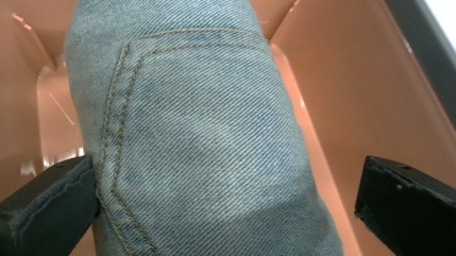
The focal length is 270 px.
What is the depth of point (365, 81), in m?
0.142
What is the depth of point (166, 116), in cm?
8.7
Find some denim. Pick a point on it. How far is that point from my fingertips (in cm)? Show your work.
Where the fingertips would meet: pixel (226, 162), depth ≈ 11.2 cm
Denim: pixel (213, 224), depth ≈ 8.1 cm
Forward = object depth − fingertip depth = 8.1 − 11.2 = -3.1 cm
Right of the fingertips ≈ -0.7 cm
Down from the fingertips ≈ 1.7 cm
Distance = √(forward² + right² + down²) = √((-3.1)² + (-0.7)² + 1.7²) = 3.6 cm
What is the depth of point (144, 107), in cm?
8.8
